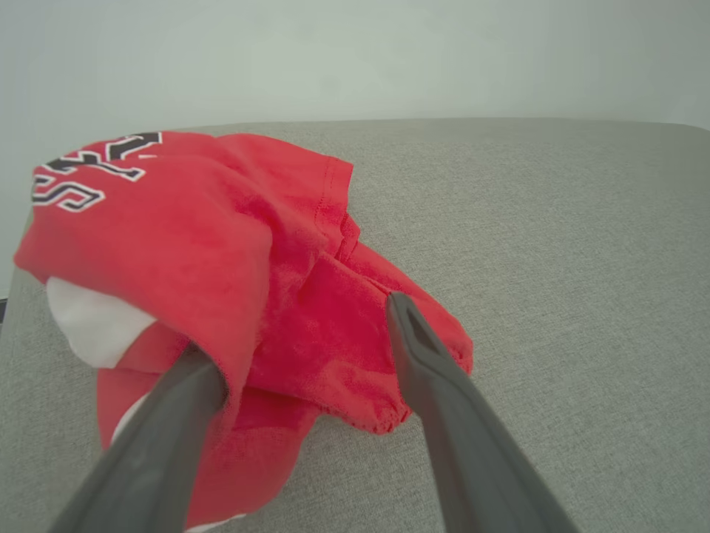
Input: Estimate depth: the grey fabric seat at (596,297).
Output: About 257 millimeters
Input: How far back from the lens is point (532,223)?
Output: About 296 millimeters
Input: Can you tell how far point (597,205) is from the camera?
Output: About 331 millimeters
